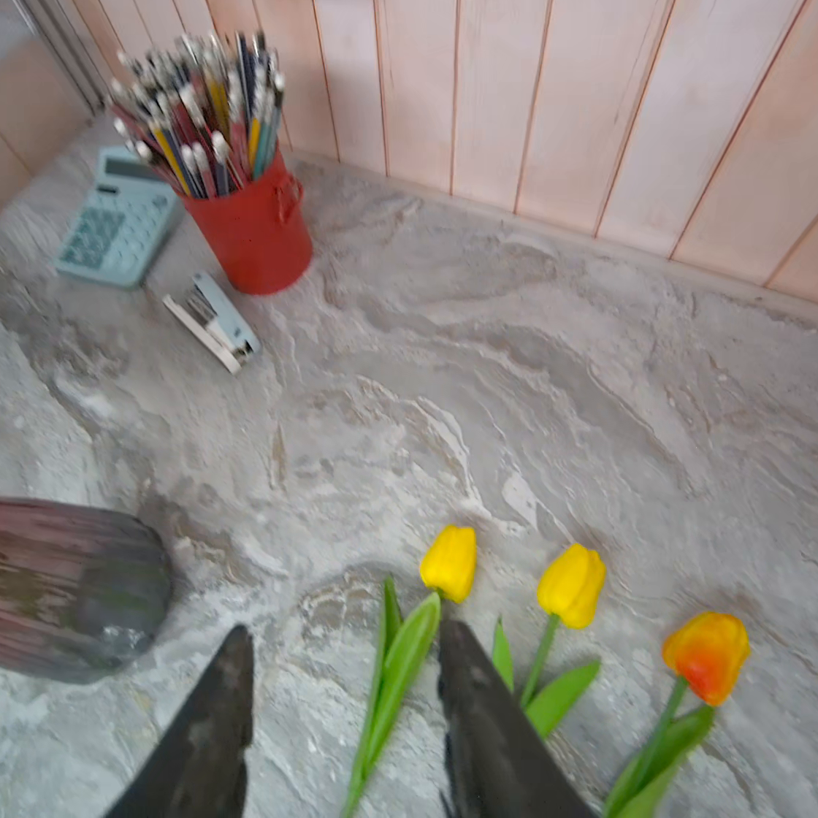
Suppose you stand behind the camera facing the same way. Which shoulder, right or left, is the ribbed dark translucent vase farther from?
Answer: right
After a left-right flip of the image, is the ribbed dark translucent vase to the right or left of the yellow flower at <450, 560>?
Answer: right
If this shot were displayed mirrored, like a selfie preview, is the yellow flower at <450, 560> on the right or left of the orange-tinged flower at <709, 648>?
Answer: right
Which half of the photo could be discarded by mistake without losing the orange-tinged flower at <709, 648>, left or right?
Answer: left
